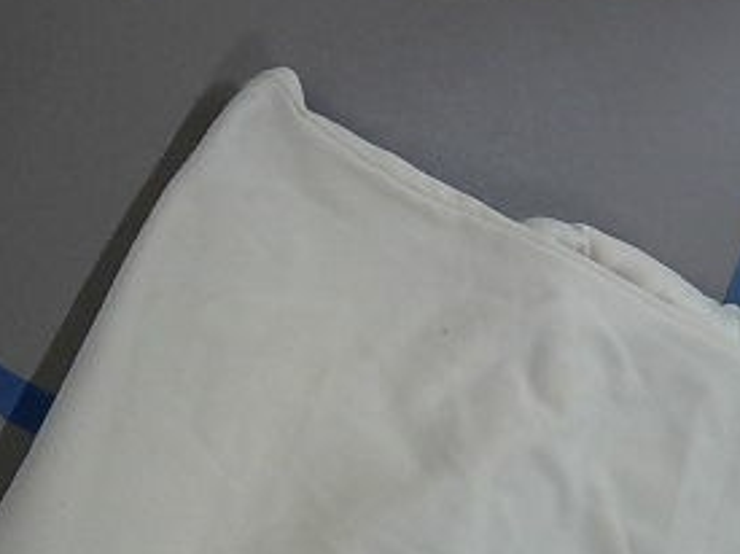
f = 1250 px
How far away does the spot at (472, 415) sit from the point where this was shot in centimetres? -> 36.3 cm
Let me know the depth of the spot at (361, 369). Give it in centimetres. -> 34.5 cm
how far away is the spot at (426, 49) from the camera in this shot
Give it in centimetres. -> 36.8 cm
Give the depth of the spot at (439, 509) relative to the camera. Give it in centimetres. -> 35.3 cm
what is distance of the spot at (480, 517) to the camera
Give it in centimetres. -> 36.1 cm
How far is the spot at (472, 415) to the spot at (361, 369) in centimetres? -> 4.0 cm
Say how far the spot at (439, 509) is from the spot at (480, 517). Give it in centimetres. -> 1.5 cm
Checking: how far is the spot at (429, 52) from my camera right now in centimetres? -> 36.8 cm
